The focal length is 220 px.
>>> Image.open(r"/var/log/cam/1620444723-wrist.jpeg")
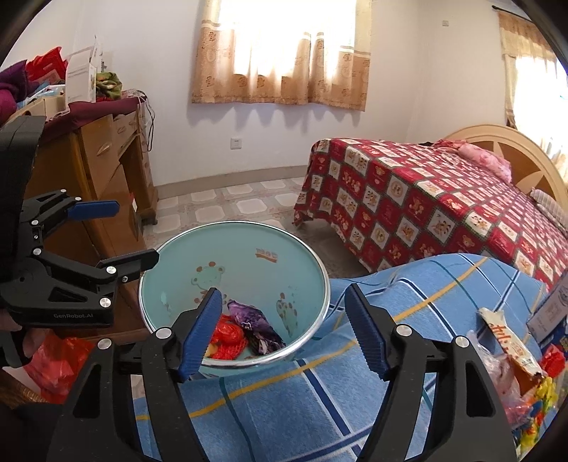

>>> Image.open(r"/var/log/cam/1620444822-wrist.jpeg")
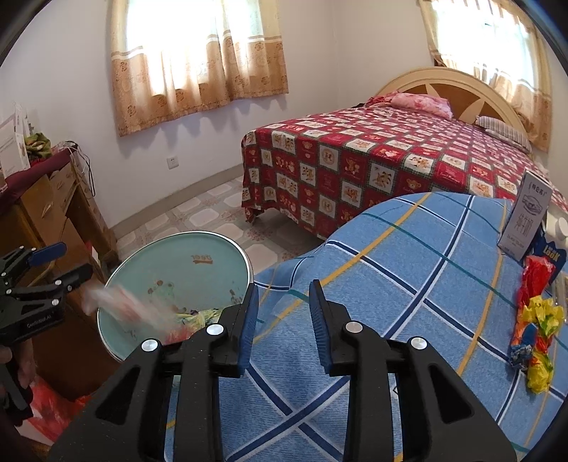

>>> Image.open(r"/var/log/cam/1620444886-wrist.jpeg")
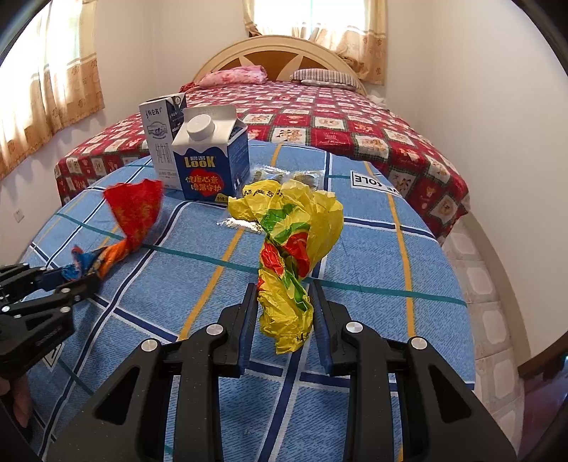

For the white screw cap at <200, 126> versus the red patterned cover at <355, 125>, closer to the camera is the white screw cap.
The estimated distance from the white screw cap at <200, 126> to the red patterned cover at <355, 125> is forty-six centimetres.
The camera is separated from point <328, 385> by eleven centimetres.
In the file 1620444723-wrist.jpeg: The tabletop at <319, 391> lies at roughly thirteen centimetres from the camera.
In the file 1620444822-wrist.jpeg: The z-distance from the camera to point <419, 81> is one hundred fifty-three centimetres.
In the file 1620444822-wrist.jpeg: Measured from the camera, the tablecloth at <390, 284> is nineteen centimetres away.
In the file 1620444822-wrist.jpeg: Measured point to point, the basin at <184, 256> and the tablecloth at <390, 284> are thirty centimetres apart.
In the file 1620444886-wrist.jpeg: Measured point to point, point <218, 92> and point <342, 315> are one hundred sixty-seven centimetres apart.
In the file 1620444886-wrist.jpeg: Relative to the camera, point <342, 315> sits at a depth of nine centimetres.
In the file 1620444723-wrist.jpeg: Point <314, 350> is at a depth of eighteen centimetres.
